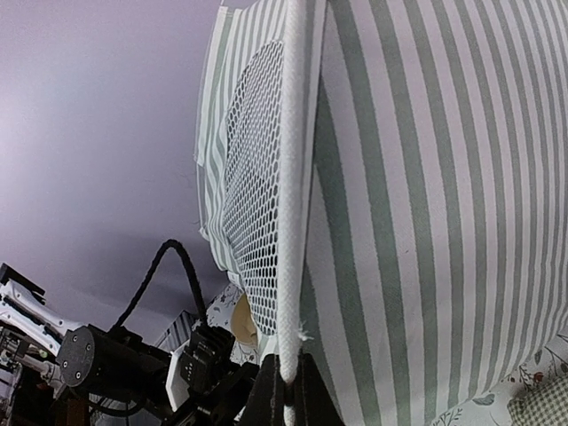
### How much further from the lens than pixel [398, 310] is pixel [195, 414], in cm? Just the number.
6.8

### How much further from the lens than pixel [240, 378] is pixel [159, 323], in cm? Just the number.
48.0

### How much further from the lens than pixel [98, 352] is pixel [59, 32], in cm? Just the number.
20.1

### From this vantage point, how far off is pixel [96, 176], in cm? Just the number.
53.2

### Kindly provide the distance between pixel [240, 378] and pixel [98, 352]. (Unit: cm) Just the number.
12.2

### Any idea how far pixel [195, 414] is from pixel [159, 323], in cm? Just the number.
58.8

